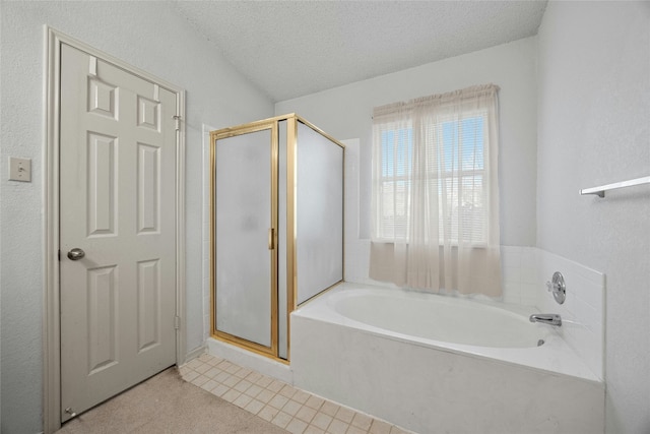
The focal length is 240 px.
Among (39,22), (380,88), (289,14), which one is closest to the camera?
(39,22)

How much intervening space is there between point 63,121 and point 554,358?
106 inches

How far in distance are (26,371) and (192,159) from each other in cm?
146

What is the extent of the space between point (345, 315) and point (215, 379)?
1.01 metres

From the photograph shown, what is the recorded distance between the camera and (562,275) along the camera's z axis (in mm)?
1323

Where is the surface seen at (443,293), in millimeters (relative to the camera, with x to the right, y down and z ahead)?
(969, 624, 1987)

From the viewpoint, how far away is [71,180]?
51.6 inches

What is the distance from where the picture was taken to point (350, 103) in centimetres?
237

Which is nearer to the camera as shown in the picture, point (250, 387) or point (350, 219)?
point (250, 387)

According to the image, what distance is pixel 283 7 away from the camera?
165 cm

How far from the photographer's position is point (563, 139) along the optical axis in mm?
1328

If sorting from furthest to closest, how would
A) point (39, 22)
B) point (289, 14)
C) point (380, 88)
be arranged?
point (380, 88) > point (289, 14) > point (39, 22)

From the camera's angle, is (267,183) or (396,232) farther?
(396,232)

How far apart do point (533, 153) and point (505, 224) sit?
541mm

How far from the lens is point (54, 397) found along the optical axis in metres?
1.25

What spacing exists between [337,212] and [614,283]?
170 centimetres

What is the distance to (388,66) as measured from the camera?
2119mm

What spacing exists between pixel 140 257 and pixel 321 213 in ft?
4.22

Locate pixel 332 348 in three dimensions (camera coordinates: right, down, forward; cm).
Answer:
(5, 80, 148)

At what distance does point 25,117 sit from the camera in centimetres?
116

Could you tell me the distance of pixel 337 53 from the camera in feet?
6.60

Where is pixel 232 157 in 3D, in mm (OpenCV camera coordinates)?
(-732, -472, 1912)

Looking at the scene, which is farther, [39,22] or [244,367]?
[244,367]
